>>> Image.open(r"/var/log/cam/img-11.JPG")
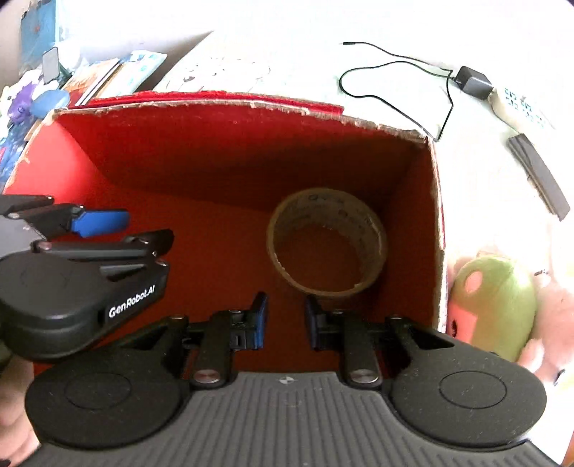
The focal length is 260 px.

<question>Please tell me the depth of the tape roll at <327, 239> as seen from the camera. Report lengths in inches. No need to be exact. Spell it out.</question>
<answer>Nine inches</answer>
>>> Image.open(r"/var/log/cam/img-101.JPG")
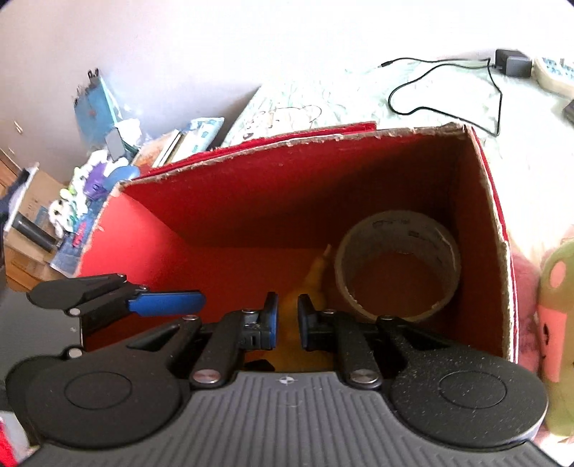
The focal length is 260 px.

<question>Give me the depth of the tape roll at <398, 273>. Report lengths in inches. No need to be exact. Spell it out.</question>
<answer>Eight inches</answer>
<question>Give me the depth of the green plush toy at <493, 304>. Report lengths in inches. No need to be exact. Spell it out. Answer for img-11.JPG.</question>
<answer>Five inches</answer>
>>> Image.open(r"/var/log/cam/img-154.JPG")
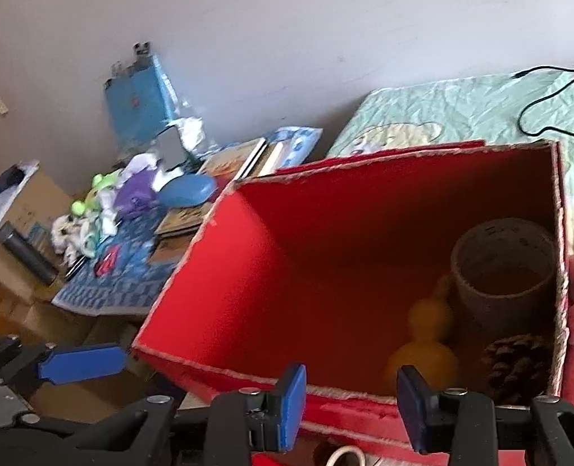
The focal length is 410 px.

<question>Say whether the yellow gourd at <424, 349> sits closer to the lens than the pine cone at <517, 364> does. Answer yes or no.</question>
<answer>No</answer>
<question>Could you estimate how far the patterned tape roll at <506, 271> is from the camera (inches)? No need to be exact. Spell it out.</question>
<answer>Thirteen inches</answer>
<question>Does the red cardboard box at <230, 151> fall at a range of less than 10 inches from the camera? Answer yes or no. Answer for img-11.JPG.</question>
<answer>Yes</answer>
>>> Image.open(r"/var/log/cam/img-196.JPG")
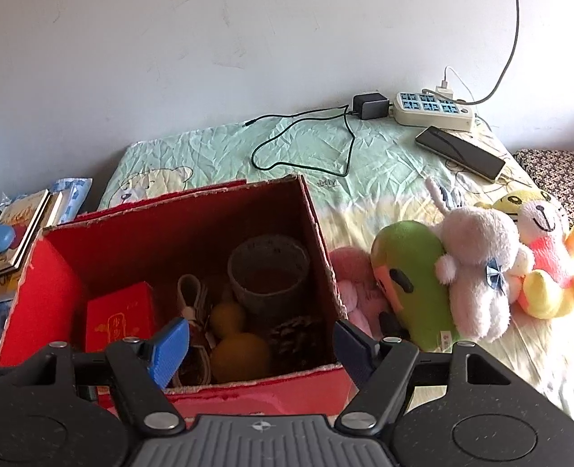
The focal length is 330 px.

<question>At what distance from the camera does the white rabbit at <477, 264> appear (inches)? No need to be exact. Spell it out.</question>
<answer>Ten inches</answer>
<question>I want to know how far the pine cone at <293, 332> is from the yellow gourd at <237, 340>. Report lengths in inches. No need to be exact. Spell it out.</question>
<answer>Two inches</answer>
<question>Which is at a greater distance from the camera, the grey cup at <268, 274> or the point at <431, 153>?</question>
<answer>The point at <431, 153></answer>
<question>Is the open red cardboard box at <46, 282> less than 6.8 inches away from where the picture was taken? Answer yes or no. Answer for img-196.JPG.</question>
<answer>No</answer>
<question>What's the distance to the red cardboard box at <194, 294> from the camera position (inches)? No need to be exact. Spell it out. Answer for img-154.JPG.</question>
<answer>Fourteen inches</answer>
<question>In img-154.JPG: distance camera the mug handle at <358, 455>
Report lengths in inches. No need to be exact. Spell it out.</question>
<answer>Ten inches</answer>
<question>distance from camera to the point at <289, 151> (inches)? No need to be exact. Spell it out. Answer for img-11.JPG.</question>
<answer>Seven inches</answer>
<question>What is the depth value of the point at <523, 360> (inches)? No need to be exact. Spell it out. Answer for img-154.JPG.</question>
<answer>Nine inches</answer>
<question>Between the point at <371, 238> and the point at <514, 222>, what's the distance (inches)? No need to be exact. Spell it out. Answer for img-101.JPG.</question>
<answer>Six inches</answer>
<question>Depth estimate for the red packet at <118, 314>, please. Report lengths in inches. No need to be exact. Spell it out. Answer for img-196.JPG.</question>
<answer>Twelve inches</answer>
